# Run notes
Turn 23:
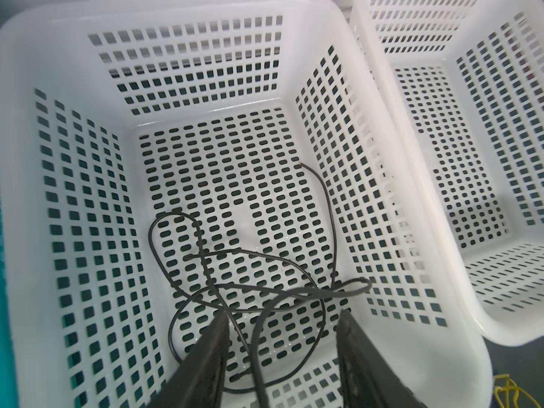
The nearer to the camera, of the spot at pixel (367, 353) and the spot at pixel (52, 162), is the spot at pixel (367, 353).
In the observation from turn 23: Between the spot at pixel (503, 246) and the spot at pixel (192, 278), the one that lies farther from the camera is the spot at pixel (503, 246).
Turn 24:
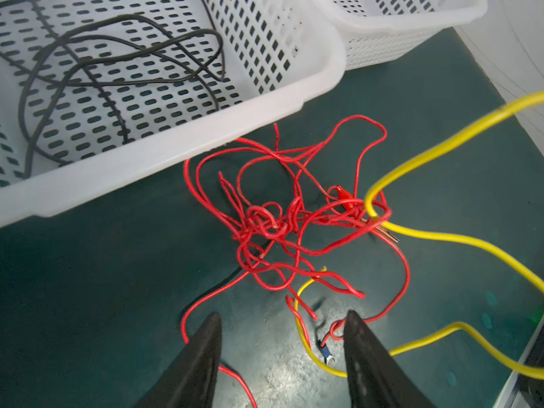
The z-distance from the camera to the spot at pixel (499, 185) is 338 millimeters.
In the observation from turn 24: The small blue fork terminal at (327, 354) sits 213 millimeters from the camera.
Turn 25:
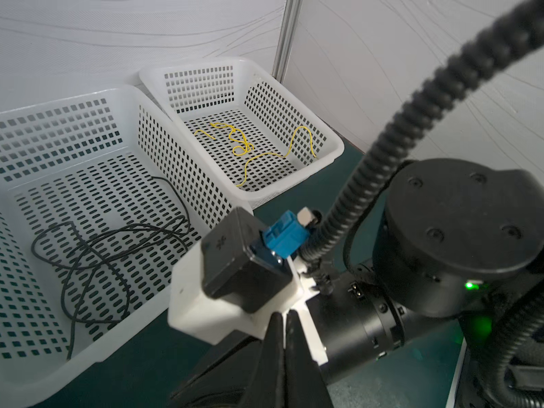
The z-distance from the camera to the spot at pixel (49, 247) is 331 millimeters.
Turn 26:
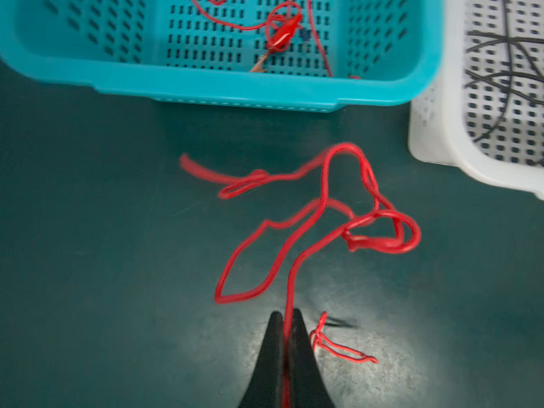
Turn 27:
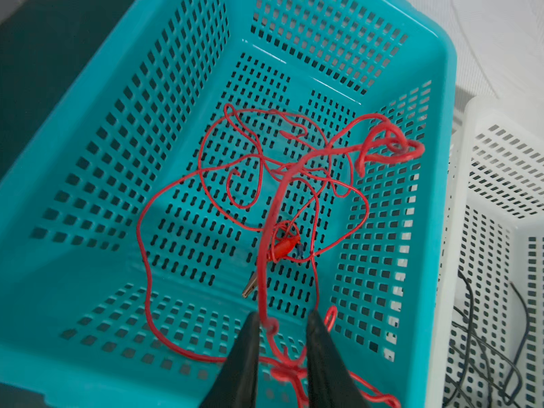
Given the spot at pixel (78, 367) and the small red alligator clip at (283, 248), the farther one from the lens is the small red alligator clip at (283, 248).
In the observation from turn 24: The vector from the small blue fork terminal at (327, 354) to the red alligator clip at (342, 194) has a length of 147 millimeters.
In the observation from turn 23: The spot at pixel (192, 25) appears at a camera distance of 196 millimeters.
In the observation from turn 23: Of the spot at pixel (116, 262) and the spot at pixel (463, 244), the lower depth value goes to the spot at pixel (116, 262).
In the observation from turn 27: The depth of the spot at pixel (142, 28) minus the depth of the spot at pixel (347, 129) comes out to -136 millimeters.
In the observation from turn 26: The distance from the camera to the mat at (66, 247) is 233 millimeters.
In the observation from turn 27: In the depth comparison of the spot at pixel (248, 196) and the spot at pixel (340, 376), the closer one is the spot at pixel (340, 376).
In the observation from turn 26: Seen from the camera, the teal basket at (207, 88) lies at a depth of 130 millimeters.
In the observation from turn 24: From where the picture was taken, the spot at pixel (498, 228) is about 314 millimeters away.
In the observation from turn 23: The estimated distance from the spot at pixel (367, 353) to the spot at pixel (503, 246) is 344 millimeters.
